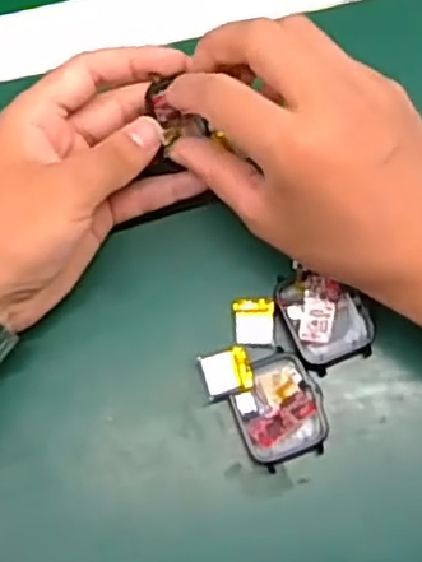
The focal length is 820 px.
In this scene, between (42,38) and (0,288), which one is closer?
(0,288)

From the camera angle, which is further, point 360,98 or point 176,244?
point 176,244

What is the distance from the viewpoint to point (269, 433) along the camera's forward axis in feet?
1.217

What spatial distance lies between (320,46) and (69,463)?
0.213 m

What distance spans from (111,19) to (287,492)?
266mm

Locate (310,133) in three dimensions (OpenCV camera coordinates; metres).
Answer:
(0.037, -0.055, 0.301)

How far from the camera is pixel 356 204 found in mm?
313

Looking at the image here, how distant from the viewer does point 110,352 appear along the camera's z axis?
0.386 metres

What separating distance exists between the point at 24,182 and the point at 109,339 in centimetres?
9.3

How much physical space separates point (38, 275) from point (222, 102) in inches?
4.10

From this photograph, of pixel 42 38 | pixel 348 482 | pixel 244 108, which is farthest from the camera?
pixel 42 38

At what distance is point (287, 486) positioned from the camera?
1.239ft

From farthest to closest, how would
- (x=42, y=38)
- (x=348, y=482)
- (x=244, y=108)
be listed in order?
(x=42, y=38)
(x=348, y=482)
(x=244, y=108)

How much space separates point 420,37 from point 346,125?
148 mm

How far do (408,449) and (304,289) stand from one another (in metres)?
0.084

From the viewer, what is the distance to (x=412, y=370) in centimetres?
38.9

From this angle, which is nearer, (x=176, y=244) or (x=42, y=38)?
(x=176, y=244)

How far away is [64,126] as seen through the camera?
1.179ft

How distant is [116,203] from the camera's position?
0.388 m

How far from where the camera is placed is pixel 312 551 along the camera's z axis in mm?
371

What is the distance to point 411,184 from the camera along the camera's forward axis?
0.321 meters

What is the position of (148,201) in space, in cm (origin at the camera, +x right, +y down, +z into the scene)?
(-3.0, -3.8, 38.6)

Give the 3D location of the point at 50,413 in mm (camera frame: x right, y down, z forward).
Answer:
(-73, 59, 380)
